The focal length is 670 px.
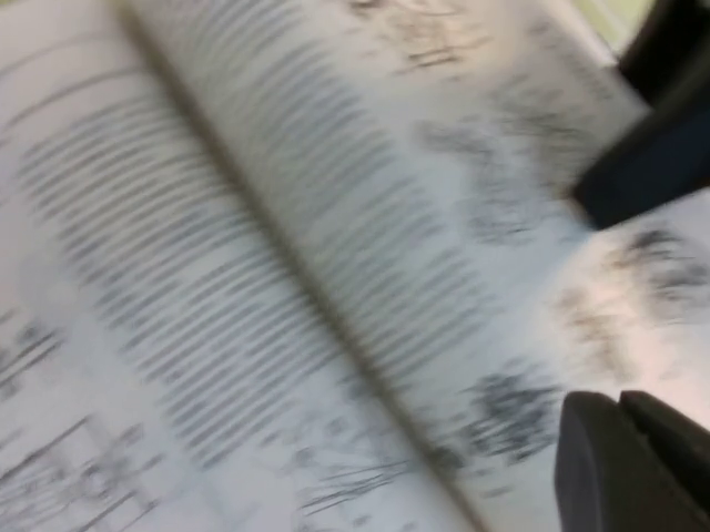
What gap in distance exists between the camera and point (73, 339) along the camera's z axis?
0.234 meters

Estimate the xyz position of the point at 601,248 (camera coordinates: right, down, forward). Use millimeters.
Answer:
(91, -9, 244)

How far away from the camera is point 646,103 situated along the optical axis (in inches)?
10.20

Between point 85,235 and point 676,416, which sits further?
point 85,235

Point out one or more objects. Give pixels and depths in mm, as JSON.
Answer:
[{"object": "blurred book", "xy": [222, 277], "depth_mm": 250}]

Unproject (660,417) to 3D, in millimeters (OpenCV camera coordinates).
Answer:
(46, 21, 100)

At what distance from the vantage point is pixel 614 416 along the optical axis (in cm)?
10.0

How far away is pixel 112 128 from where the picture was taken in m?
0.259

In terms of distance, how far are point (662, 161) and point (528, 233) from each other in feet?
0.155

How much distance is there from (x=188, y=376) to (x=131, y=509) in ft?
0.152

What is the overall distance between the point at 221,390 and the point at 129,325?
40 millimetres

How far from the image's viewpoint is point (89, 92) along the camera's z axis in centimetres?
26.2

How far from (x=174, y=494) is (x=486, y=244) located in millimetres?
136

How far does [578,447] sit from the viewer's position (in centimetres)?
10.1

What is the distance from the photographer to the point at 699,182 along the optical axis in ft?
0.707

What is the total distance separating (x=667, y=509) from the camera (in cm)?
7.6

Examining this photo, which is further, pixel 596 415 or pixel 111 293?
pixel 111 293
